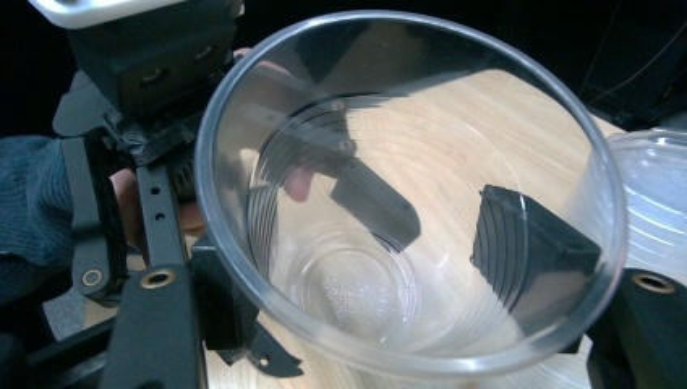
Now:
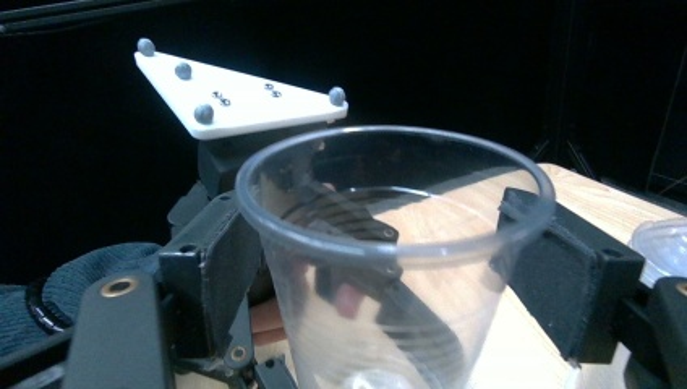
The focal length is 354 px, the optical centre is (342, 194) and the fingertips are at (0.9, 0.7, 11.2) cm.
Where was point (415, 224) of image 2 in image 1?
[364, 129]
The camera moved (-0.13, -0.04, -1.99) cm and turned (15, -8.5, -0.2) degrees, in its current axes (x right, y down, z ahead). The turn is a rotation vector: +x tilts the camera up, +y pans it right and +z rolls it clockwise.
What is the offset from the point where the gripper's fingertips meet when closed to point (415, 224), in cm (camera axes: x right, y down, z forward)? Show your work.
Match in image 1: (364, 129)
Lens distortion: small
With the camera's turn undone = (364, 129) rotated by (-15, 8.5, 0.2) degrees = (417, 222)
Shift in x = 417 - 415 = 2 px, too small to triangulate
Depth: about 11.6 cm
Right of the camera = (x - centre x) * depth / focal length = (415 - 342) * 11.6 / 354 = 2.4 cm
Down from the camera = (y - centre y) * depth / focal length = (224 - 194) * 11.6 / 354 = 1.0 cm
From the fingertips = (right, down, depth) - fingertips = (2.4, 1.0, 11.6) - (0.9, 0.7, 11.2) = (1.5, 0.3, 0.4) cm
If I closed now, would that point be between the fingertips? yes
